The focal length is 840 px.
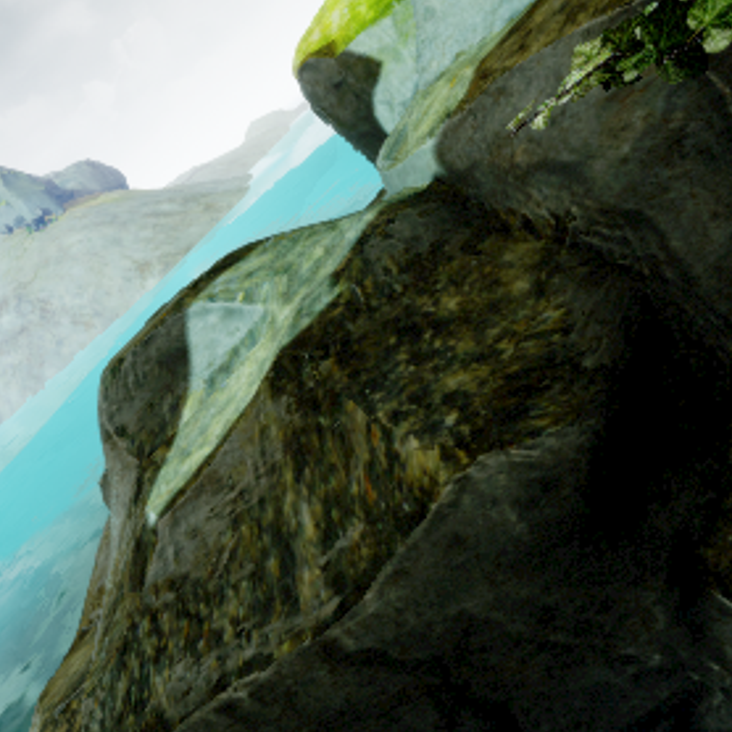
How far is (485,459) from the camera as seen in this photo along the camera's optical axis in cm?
262

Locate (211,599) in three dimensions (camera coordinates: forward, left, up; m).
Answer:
(3.38, 0.58, -0.90)

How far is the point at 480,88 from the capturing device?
389 cm

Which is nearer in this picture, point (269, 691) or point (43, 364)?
point (269, 691)

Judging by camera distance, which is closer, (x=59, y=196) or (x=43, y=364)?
(x=43, y=364)

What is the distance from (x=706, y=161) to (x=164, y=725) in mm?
2827

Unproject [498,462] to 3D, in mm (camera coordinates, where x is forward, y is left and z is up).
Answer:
(2598, -423, -296)

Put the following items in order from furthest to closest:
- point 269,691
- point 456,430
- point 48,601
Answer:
point 48,601
point 269,691
point 456,430

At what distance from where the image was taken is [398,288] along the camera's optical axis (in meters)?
3.72

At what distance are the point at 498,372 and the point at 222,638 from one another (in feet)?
4.69

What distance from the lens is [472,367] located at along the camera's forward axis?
9.88 ft

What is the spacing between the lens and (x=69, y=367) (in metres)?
44.4

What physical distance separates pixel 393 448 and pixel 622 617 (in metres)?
0.93

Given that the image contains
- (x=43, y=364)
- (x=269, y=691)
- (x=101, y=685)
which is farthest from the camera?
(x=43, y=364)

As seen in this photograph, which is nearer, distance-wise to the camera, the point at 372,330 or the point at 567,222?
the point at 567,222

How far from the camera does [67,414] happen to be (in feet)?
142

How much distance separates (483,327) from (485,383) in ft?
1.14

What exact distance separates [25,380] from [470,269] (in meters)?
45.0

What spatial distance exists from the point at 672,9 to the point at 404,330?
1.76 meters

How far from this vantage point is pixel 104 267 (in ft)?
153

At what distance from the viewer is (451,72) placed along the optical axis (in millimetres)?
4727

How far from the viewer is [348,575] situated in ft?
9.51

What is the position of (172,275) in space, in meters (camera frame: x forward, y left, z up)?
(44.82, 9.83, 4.79)
